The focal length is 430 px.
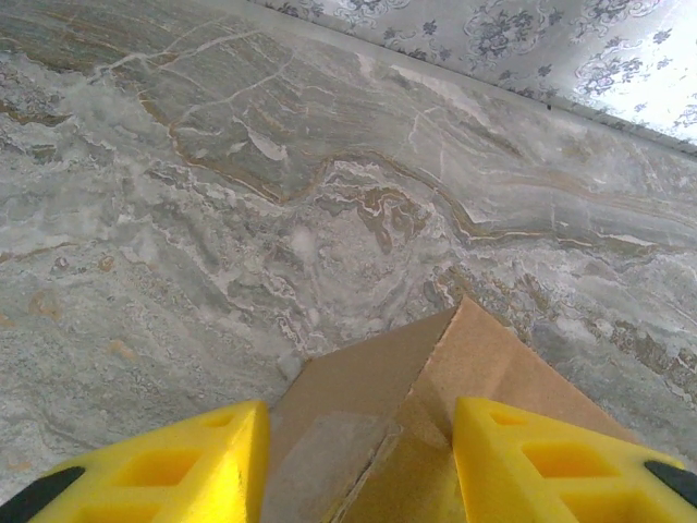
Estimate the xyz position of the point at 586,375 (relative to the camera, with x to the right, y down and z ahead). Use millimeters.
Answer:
(174, 85, 317)

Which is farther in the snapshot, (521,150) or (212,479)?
(521,150)

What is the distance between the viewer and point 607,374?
324mm

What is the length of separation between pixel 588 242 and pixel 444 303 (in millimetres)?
156

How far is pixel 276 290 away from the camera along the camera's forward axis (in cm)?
25.8

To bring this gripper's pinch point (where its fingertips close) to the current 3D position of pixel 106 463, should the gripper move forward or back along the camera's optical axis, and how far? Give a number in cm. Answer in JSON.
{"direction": "back", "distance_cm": 2.8}

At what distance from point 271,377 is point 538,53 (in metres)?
0.341

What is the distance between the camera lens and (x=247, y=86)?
0.961 ft

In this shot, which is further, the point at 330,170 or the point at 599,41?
the point at 599,41

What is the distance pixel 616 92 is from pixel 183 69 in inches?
14.97

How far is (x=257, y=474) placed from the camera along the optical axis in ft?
0.275

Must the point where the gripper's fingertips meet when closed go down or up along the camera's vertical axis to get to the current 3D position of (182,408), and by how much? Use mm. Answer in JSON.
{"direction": "down", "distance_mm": 42}

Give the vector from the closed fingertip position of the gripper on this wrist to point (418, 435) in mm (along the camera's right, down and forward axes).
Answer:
(14, 5, 5)

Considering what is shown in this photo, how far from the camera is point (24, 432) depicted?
0.652 ft

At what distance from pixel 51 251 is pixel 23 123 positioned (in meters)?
0.078

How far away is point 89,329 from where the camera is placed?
21.9 cm

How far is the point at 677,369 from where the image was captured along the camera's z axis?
350 mm

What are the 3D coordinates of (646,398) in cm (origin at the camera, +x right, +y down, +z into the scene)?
(22.8, 10.6, 33.0)

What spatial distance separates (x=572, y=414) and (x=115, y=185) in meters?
0.251

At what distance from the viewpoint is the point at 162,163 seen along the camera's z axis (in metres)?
0.257

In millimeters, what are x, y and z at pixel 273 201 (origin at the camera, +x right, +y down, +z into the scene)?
(-51, -39, 274)

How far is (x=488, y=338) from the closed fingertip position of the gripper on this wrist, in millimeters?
47

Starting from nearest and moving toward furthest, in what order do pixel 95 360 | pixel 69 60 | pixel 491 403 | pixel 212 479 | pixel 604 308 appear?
pixel 212 479
pixel 491 403
pixel 95 360
pixel 69 60
pixel 604 308

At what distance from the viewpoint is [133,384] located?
0.219 m

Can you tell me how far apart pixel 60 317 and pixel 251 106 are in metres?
0.172

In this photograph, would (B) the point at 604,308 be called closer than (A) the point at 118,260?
No

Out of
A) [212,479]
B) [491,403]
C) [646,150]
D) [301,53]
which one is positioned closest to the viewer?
[212,479]
